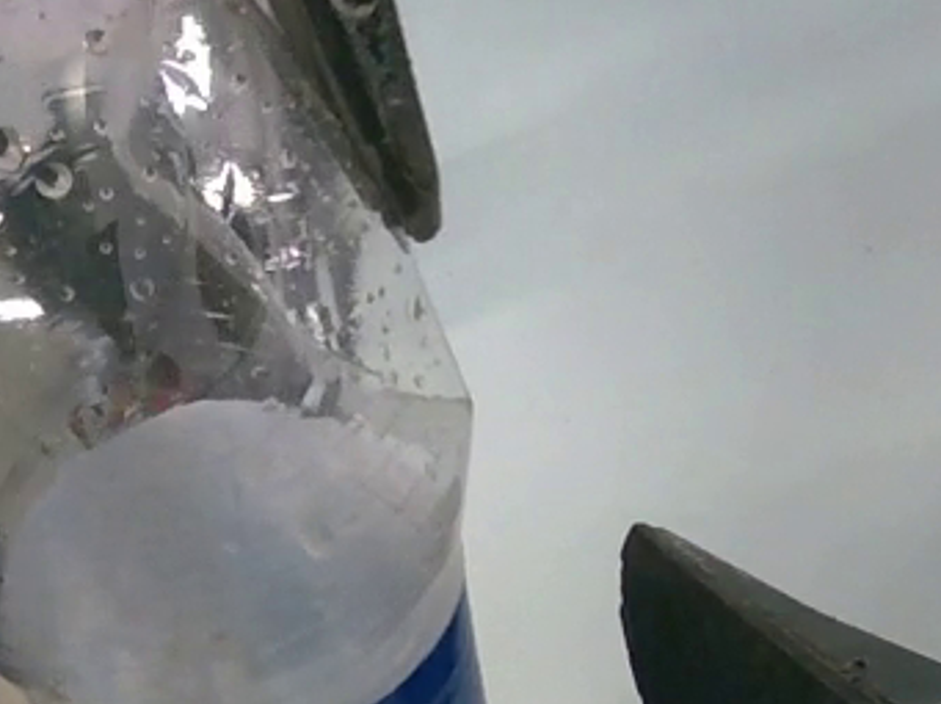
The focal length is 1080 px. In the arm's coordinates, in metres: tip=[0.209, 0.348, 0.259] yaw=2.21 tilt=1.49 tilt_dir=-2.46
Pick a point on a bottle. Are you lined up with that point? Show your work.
Bottle: at (161, 415)
Going straight down, the gripper lands at: (309, 545)
Gap right in the image ≈ 0.020 m, after correcting for the viewing angle (in raw pixels, the point is left of the landing spot)
Gap up in the image ≈ -0.020 m, after correcting for the viewing angle (in raw pixels, the point is above the landing spot)
Image right, in the arm's axes = (cos(yaw), sin(yaw)) = (cos(2.21), sin(2.21)) = (-0.597, 0.803)
Image up, in the arm's axes = (-sin(yaw), cos(yaw)) = (-0.803, -0.597)
Move = gap right * image right + gap up * image up = 0.020 * (-0.597, 0.803) + (-0.020) * (-0.803, -0.597) = (0.004, 0.028) m
Goal = tip + move = (0.209, 0.348) + (0.004, 0.028) = (0.213, 0.376) m
Length of the move = sqrt(0.004^2 + 0.028^2) = 0.028 m
Lined up (within 0.02 m)? 0.028 >= 0.02, so no
